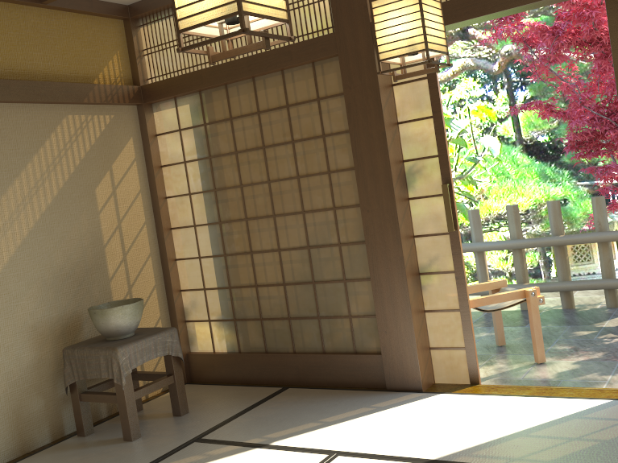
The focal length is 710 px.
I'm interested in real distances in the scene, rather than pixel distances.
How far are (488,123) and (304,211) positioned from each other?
5936mm

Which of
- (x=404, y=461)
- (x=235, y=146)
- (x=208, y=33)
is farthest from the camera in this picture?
(x=235, y=146)

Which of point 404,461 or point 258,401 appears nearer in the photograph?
point 404,461

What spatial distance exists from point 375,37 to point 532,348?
3.54 metres

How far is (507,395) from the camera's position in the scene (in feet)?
13.9

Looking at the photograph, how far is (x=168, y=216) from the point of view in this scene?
18.7 ft

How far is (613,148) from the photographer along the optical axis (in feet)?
22.0

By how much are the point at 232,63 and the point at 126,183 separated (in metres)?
1.25

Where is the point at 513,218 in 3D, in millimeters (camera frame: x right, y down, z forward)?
(1990, -126, 6913)

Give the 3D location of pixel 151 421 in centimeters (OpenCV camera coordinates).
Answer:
(-105, 127, 482)

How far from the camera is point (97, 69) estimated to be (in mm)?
5311

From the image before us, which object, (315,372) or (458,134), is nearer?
(315,372)

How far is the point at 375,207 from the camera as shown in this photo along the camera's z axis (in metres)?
4.59

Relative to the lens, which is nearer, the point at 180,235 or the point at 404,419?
the point at 404,419

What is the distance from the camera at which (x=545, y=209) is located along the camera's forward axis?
396 inches

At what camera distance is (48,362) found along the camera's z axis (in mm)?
4769

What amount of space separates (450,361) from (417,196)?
3.60ft

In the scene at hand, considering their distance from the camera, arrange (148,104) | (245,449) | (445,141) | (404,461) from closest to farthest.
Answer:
(404,461)
(245,449)
(445,141)
(148,104)

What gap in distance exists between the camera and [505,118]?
397 inches

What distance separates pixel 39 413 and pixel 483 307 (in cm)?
315

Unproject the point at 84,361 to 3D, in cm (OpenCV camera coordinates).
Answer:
(-142, 82, 458)

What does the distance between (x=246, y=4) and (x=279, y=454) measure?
273 centimetres

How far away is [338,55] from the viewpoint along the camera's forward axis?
458 cm
